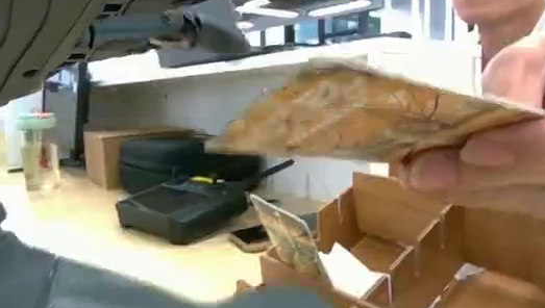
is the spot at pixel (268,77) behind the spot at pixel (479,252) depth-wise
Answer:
Yes.
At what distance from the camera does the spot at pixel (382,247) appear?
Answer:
35.0 cm.
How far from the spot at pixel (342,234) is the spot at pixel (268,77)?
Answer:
54.0 cm.
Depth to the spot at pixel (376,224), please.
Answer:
35.1 cm.
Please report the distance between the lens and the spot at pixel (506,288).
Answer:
26.1 cm.
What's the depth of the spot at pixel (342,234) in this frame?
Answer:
35.7 cm.
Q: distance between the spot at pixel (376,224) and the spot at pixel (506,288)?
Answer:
11.1 cm.
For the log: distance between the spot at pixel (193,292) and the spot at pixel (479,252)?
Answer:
29.8 cm.
